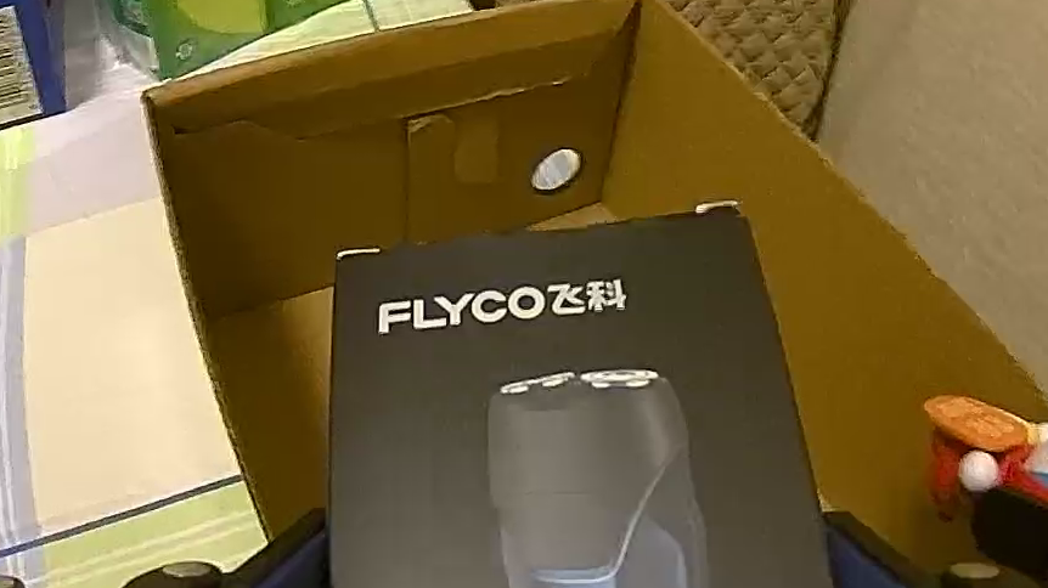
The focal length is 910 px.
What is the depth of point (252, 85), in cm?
30.8
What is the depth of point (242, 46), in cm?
51.9
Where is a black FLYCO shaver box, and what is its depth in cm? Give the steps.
Location: (576, 525)
Opposite edges: (332, 549), (813, 490)
Span in the image = √((813 - 332)² + (549 - 490)²) = 485 px
True span ≈ 7.4 cm
Depth = focal length · true span / span in the image = 910 · 7.4 / 485 = 13.9 cm
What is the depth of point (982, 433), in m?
0.213
